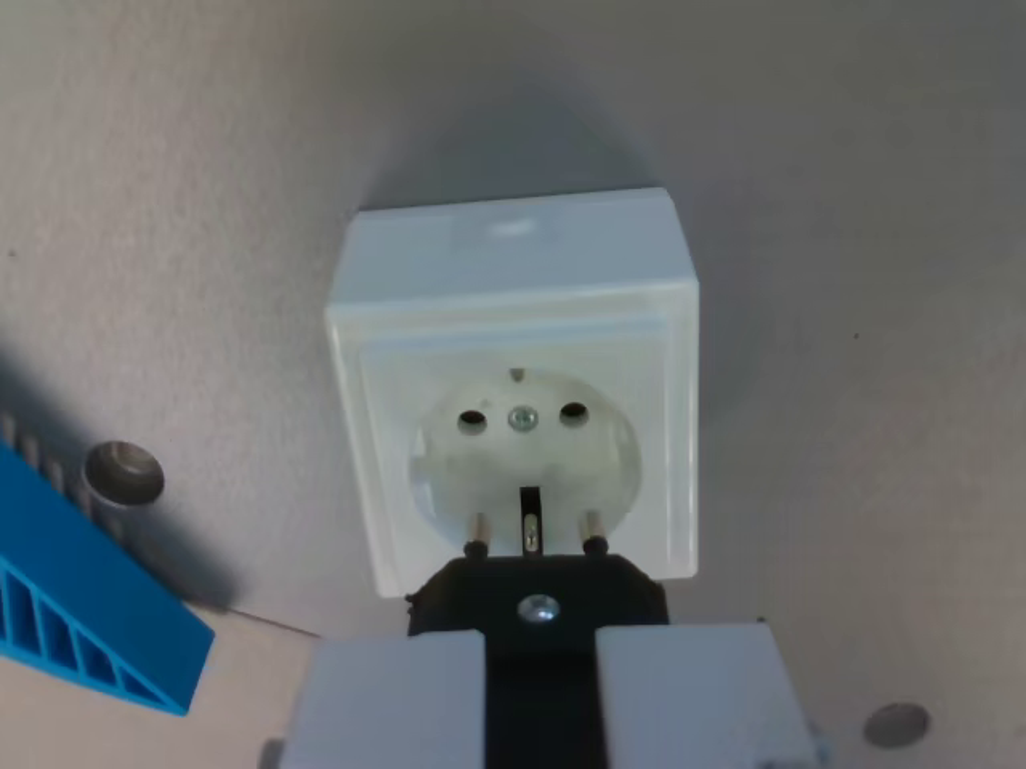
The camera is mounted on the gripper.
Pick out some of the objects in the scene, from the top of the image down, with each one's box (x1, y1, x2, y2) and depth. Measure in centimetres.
- white power socket: [327, 189, 699, 598]; 15.5 cm
- blue plastic part: [0, 444, 215, 715]; 20.7 cm

